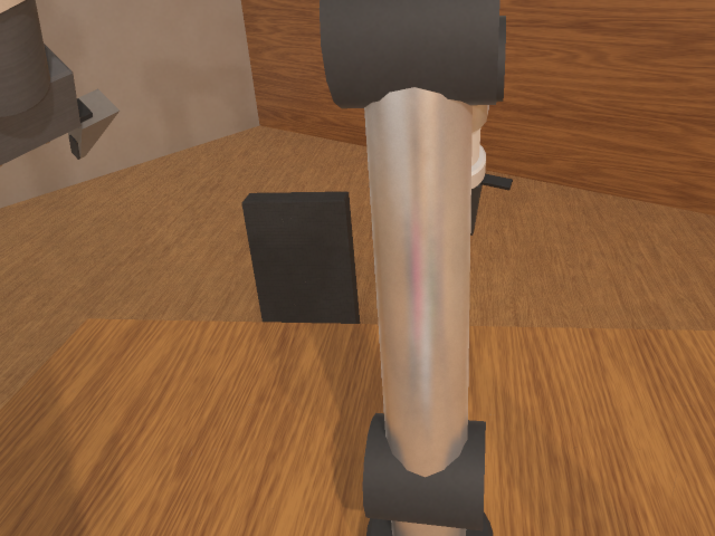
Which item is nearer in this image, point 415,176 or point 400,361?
point 415,176

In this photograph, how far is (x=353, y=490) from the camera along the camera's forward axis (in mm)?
561

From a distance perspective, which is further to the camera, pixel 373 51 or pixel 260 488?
pixel 260 488

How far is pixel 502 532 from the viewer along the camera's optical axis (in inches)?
20.11

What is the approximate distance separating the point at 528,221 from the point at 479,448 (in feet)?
7.06

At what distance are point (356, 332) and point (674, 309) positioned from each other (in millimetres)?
1412

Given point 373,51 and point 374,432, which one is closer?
point 373,51

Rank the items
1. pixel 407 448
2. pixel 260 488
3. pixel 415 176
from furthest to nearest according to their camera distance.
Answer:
pixel 260 488, pixel 407 448, pixel 415 176

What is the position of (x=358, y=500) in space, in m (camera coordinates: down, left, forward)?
(0.208, -0.001, 0.550)

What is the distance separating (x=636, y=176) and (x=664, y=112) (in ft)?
0.93

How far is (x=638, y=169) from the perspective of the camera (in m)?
2.51

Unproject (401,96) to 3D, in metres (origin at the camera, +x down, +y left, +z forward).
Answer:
(-0.083, -0.021, 0.300)

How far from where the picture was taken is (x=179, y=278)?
224.6 centimetres

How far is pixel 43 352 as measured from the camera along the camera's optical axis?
1.89m

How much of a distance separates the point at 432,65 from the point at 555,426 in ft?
1.46

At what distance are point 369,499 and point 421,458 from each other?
50 mm

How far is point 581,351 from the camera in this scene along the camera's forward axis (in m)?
0.72

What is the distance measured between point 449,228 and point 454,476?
17.6cm

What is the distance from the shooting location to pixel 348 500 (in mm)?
551

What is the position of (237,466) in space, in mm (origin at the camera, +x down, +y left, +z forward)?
(192, 117, 598)

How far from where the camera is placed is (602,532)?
1.653 ft

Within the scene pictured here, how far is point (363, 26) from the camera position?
28.0cm

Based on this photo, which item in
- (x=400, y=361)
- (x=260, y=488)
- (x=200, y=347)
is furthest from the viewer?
(x=200, y=347)
